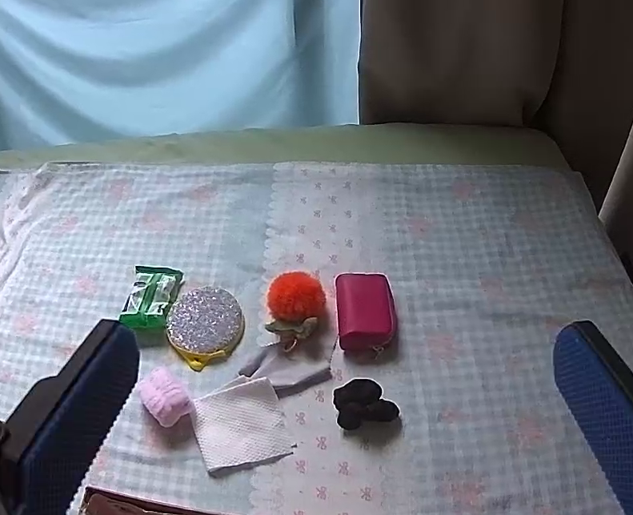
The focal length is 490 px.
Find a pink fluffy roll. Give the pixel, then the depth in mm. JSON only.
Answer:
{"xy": [165, 398], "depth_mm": 526}

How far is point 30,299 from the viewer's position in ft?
2.210

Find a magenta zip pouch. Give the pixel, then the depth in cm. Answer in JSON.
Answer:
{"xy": [365, 310], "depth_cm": 59.3}

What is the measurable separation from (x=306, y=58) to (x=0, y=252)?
0.758m

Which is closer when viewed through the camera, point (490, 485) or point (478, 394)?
point (490, 485)

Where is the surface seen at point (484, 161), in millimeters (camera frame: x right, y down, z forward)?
(291, -162, 808)

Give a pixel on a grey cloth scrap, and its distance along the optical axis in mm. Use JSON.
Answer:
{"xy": [287, 372], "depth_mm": 585}

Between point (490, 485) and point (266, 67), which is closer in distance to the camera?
point (490, 485)

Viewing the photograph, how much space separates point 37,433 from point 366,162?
778 millimetres

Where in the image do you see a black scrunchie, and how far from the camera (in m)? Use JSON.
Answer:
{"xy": [365, 404], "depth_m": 0.520}

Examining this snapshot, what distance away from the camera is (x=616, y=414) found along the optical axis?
8.3 centimetres

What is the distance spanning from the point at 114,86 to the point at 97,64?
7.1cm

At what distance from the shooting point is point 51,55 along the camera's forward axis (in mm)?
989

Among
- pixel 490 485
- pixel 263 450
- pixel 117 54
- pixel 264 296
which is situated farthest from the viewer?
pixel 117 54

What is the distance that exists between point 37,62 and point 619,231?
139.0 cm

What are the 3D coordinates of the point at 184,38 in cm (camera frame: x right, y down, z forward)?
(-30.0, -47.3, 98.9)

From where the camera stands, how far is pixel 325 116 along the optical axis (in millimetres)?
1131

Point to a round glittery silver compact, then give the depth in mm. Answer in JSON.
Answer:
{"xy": [205, 318], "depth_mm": 629}

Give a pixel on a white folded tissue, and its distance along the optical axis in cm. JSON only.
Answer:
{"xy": [243, 424], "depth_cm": 54.7}

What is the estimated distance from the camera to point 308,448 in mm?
527

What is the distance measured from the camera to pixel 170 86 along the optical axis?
3.512 ft

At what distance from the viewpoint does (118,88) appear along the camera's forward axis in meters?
1.062

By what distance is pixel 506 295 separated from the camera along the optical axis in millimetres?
630
